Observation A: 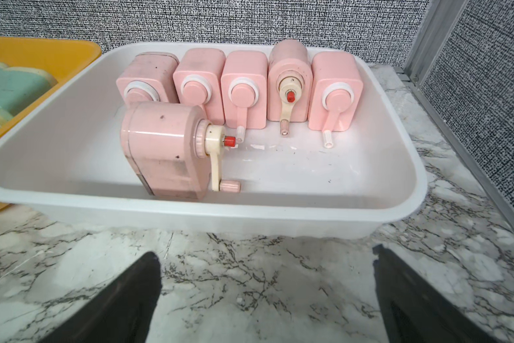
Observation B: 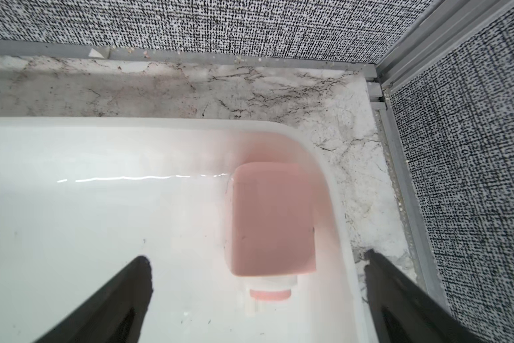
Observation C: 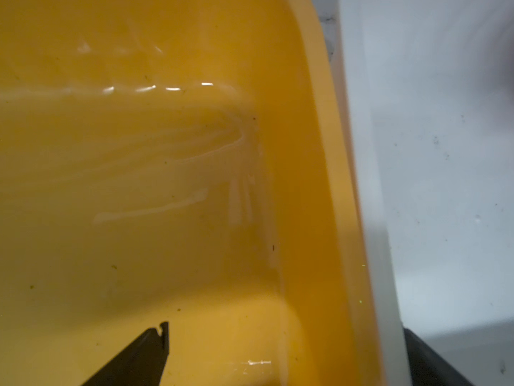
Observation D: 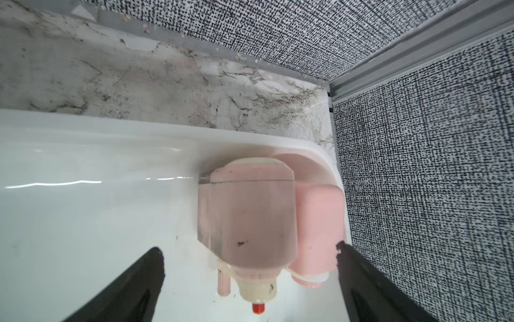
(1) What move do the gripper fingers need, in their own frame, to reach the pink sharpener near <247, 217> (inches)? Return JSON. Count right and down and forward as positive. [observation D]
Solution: {"right_in": -0.1, "down_in": -0.5, "forward_in": 0.6}
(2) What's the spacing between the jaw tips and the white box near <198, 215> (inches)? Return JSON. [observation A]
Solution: {"estimate_in": 2.8}
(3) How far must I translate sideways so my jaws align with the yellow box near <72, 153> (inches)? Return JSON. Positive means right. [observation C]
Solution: {"right_in": -4.2}
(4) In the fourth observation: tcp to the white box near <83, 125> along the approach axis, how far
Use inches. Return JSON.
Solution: {"estimate_in": 0.5}
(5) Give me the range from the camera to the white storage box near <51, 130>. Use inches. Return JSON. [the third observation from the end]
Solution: {"estimate_in": 5.3}
